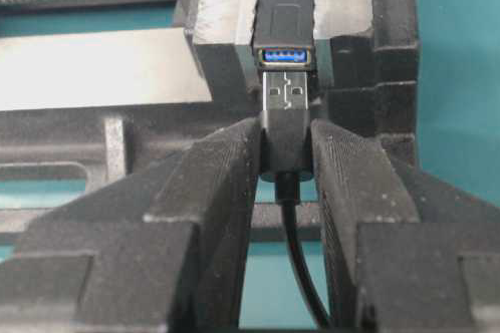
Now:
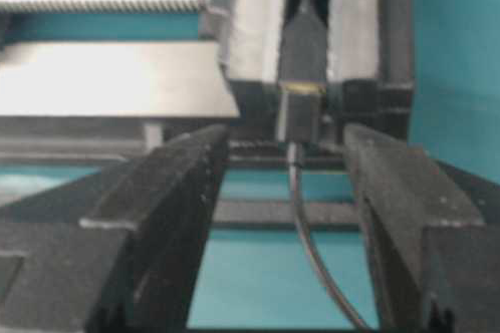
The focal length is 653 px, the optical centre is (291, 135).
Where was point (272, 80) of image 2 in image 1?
[246, 43]
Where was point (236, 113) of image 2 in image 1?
[209, 97]
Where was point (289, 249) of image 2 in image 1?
[278, 259]
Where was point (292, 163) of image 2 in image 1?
moved
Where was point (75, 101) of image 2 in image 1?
[25, 95]
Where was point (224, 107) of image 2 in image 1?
[196, 92]
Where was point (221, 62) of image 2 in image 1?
[188, 33]
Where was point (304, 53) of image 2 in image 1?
[285, 14]
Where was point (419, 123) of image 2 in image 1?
[429, 111]
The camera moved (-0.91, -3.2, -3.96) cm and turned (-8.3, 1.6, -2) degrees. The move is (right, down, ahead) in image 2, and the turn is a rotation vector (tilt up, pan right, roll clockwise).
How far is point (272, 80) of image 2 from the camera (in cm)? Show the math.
In image 1: (246, 43)
Lens distortion: small
With the camera's turn undone = (246, 43) rotated by (8.3, -1.6, 2) degrees = (231, -58)
Parallax in y = -58 − 80 = -138 px
Pixels from centre = -58 − 135 = -193 px
Depth = (focal length × move down − pixels from centre × move ahead) ÷ parallax = (653 × (-3.2) − (-193) × (-3.96)) ÷ (-138) = (-2089.6 − 764.28) ÷ (-138) = -2853.88 ÷ (-138) = 20.7 cm
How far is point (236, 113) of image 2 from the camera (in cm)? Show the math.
In image 1: (209, 97)
Lens distortion: small
With the camera's turn undone = (209, 97) rotated by (8.3, -1.6, 2) degrees = (192, -3)
Parallax in y = -3 − 113 = -116 px
Pixels from centre = -3 − 135 = -138 px
Depth = (focal length × move down − pixels from centre × move ahead) ÷ parallax = (653 × (-3.2) − (-138) × (-3.96)) ÷ (-116) = (-2089.6 − 546.48) ÷ (-116) = -2636.08 ÷ (-116) = 22.7 cm
